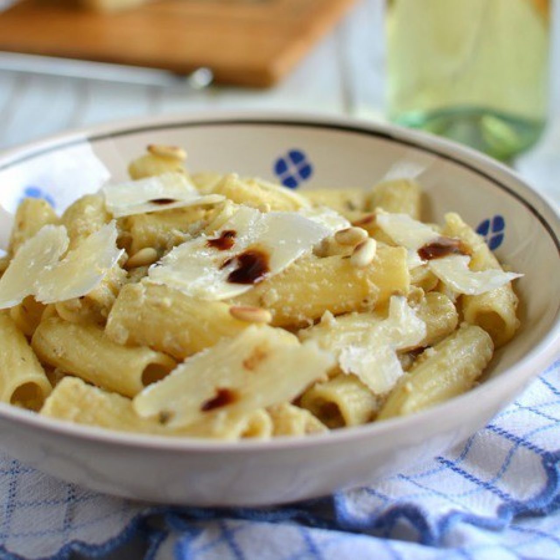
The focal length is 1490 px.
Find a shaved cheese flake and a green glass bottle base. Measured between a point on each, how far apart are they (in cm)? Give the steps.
Shaved cheese flake: pixel (235, 378), depth ≈ 41.4 cm
Green glass bottle base: pixel (479, 129), depth ≈ 69.9 cm
Offset across the image ≈ 14.4 cm
Depth offset = 69.9 − 41.4 = 28.5 cm
Total distance = √(offset across the image² + depth offset²) = √(14.4² + 28.5²) = 31.9 cm
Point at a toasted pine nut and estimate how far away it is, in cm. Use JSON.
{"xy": [251, 314], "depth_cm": 43.6}
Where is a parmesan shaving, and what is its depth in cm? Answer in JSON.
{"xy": [220, 263], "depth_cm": 46.0}
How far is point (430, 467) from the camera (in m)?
0.458
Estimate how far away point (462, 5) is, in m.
0.675
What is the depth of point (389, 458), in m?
0.410
